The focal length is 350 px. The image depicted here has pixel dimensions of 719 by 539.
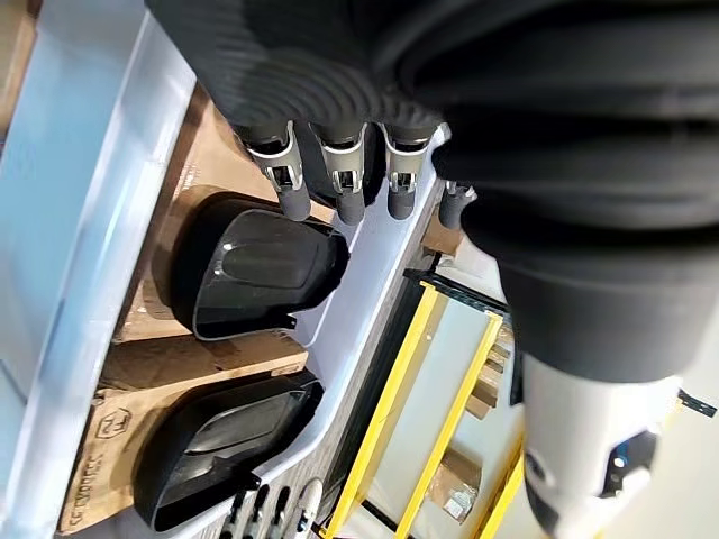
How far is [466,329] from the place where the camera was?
127.5 cm

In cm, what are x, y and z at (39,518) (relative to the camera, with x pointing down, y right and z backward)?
(13.0, -18.6, -19.8)

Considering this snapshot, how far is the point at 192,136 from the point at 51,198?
0.388 ft

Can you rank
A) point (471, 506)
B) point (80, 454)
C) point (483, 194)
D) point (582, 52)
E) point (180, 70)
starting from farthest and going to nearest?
point (471, 506), point (80, 454), point (180, 70), point (483, 194), point (582, 52)

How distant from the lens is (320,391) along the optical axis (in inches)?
19.12

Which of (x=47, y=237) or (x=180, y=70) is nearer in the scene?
(x=180, y=70)

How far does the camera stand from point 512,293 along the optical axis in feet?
0.217

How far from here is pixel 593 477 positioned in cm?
6.7

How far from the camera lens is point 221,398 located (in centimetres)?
33.2

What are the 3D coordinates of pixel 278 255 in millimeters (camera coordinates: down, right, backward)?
(-36, -93, -369)

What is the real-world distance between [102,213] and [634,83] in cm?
20.7

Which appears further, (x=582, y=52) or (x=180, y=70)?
(x=180, y=70)

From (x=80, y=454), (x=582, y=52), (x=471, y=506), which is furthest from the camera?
(x=471, y=506)

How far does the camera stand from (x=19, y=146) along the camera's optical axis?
289 millimetres

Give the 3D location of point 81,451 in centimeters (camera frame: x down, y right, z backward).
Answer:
(11.6, -20.4, -25.2)

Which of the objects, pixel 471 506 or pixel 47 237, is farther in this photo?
pixel 471 506

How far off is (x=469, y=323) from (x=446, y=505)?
64.5 cm

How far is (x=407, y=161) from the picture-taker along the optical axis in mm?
145

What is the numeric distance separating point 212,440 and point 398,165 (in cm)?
32.0

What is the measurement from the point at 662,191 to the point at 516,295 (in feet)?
0.088

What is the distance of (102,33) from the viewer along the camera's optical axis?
0.241m

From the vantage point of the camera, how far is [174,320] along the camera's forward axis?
1.026 feet

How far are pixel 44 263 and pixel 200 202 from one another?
120 mm
